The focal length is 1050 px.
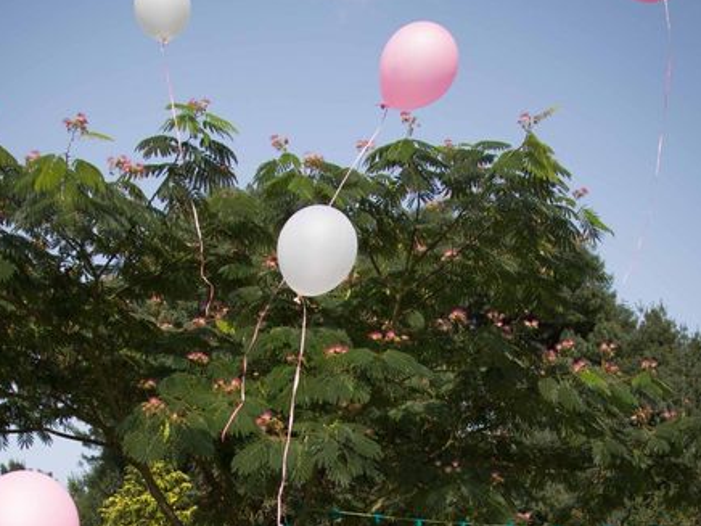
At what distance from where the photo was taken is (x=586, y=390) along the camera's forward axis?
29.2ft

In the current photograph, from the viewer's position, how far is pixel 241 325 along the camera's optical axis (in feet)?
29.2

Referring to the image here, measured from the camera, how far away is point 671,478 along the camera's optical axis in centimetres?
1000

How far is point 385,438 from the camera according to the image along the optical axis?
10.0 m

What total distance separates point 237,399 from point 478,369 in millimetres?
2311

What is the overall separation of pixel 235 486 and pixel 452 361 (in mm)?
2317

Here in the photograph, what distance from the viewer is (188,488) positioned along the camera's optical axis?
1620 cm

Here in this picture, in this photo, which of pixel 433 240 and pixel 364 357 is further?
pixel 433 240

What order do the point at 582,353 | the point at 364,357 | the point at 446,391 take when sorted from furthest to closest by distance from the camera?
the point at 582,353, the point at 446,391, the point at 364,357

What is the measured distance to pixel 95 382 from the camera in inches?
403

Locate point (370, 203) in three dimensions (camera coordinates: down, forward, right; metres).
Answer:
(-0.51, 9.11, 0.17)

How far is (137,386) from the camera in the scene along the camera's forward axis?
9944mm

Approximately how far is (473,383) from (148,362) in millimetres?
3033

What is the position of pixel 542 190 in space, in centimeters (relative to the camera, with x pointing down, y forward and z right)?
(-58, 859, 155)

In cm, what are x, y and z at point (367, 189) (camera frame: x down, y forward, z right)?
(-61, 868, 14)

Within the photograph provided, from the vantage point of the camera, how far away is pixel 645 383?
9294 millimetres

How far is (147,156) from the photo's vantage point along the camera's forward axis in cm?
900

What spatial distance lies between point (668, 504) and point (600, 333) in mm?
12153

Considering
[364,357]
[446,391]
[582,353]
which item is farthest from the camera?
[582,353]

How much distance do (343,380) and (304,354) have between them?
1.80ft

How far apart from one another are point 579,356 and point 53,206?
15419 millimetres
